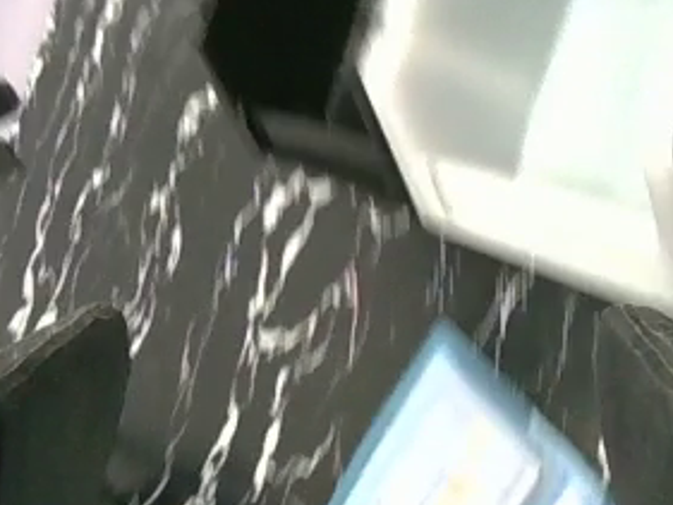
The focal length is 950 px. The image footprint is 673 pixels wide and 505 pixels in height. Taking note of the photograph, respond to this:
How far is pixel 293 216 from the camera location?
0.456 m

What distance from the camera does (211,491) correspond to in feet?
1.538

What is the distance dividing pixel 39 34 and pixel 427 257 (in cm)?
47.8

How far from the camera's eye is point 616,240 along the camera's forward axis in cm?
26.9

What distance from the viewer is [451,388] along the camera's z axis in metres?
0.351

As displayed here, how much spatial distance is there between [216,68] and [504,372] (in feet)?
0.584

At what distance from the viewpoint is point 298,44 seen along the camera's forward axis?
1.399 feet

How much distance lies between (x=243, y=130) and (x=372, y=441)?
0.482 ft

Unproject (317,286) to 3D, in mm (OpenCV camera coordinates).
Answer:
(-8, 15, 433)

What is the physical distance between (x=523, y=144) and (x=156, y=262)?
0.860 ft

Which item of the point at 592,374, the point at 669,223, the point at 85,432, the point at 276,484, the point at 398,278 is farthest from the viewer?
the point at 276,484

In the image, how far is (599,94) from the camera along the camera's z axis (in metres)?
0.329

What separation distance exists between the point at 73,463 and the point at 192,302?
0.386 m

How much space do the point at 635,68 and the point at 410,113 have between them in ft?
0.266

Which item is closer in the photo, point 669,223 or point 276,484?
point 669,223

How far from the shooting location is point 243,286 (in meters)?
0.477

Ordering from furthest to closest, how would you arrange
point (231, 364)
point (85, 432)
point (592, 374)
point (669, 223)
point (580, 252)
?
1. point (231, 364)
2. point (592, 374)
3. point (580, 252)
4. point (669, 223)
5. point (85, 432)

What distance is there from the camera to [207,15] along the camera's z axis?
1.305ft

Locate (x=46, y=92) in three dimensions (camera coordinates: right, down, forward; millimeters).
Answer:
(-212, -118, 706)

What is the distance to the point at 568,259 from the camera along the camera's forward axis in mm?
291

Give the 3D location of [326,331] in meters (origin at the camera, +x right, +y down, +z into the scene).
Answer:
(-0.004, 0.035, 0.423)

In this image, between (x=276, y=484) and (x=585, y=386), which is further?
(x=276, y=484)

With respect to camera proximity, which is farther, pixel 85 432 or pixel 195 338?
pixel 195 338
